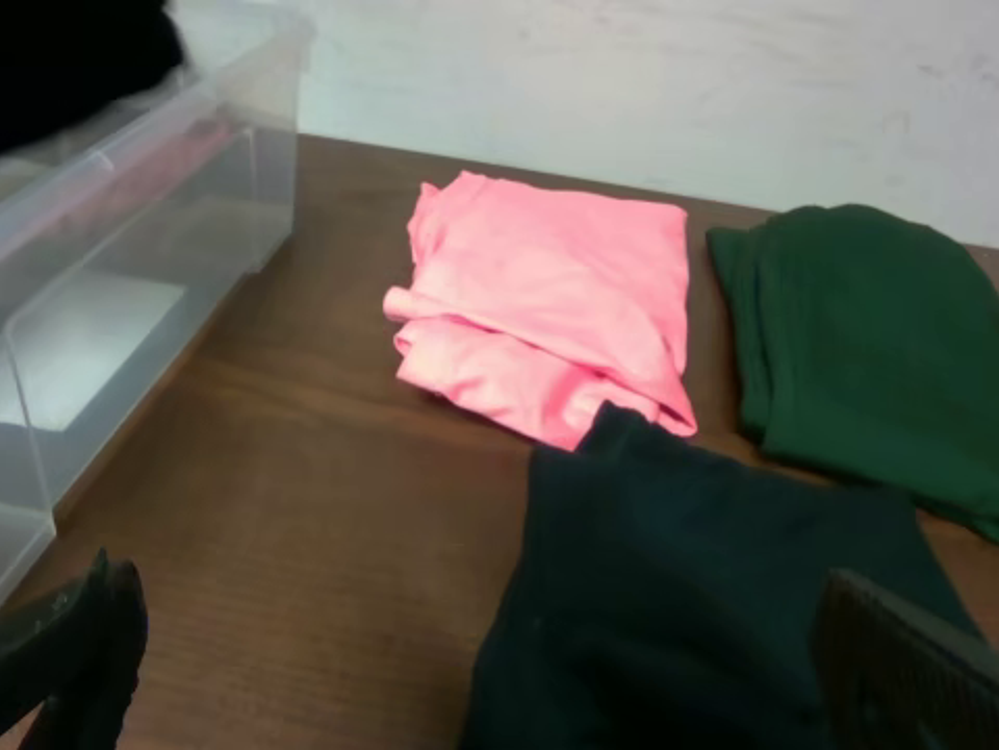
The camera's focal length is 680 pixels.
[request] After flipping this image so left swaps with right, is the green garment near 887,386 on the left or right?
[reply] left
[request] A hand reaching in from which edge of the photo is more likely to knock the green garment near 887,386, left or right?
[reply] right
